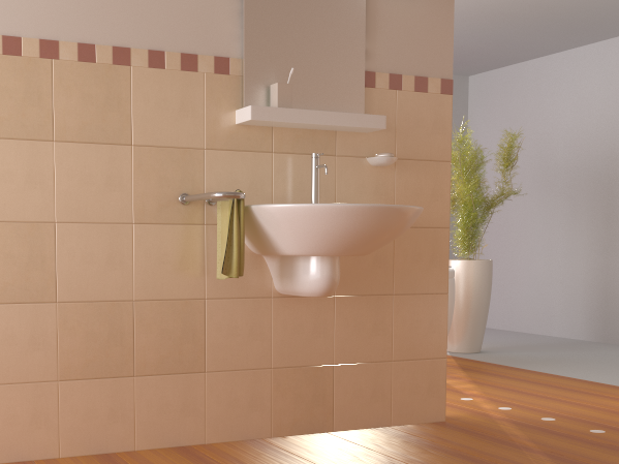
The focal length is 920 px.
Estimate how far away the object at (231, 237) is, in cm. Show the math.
Endpoints: (230, 199), (230, 278)
True size ≈ 27.2 cm
Apparent size = 278 − 199 = 79 px
Depth = focal length × true size / apparent size = 920 × 27.2 / 79 = 316.8 cm
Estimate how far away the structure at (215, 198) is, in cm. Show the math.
Endpoints: (178, 200), (245, 196)
True size ≈ 22.6 cm
Apparent size = √((245 − 178)² + (200 − 196)²) = 67 px
Depth = focal length × true size / apparent size = 920 × 22.6 / 67 = 310.3 cm
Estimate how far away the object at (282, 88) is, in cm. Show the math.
Endpoints: (291, 68), (288, 107)
True size ≈ 14.0 cm
Apparent size = √((291 − 288)² + (107 − 68)²) = 39 px
Depth = focal length × true size / apparent size = 920 × 14.0 / 39 = 330.3 cm
